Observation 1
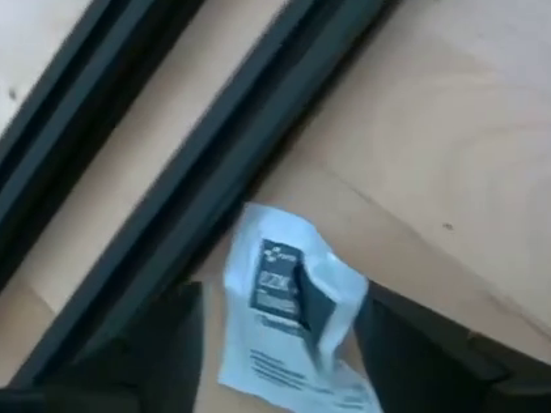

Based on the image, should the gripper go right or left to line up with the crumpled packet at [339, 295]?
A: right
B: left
A
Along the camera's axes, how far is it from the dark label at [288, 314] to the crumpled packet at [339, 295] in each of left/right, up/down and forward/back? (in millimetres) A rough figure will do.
Right 12 millimeters / up 6 millimeters / back 7 millimeters.
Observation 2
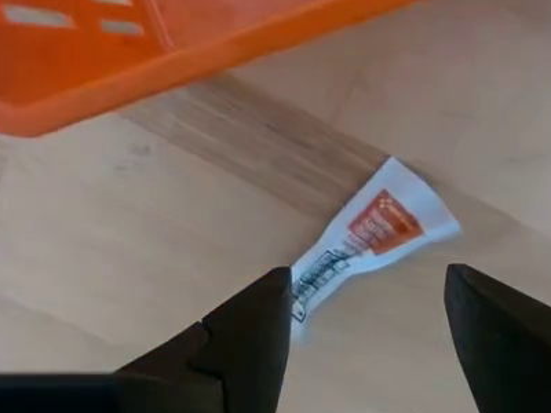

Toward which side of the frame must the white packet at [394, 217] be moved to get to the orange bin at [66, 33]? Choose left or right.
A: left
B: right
A
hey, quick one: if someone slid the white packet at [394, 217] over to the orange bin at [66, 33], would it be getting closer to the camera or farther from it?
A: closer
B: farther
A
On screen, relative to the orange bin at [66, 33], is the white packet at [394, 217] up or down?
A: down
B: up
A
